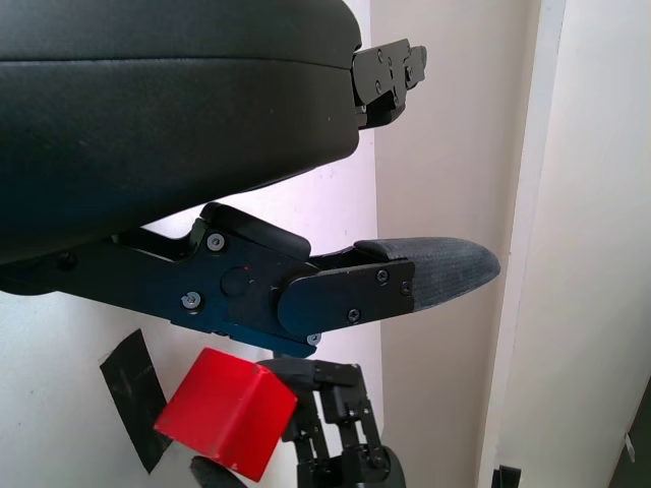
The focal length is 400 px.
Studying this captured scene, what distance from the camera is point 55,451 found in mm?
166

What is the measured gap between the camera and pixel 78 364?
0.17 m

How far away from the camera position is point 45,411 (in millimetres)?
160

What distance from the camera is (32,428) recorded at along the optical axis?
156 mm

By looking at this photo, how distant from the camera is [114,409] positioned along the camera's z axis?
0.629ft

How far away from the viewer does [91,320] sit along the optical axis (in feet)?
0.58

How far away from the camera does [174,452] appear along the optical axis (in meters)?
0.24

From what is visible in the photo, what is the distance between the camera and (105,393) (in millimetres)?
186

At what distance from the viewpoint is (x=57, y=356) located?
0.16m
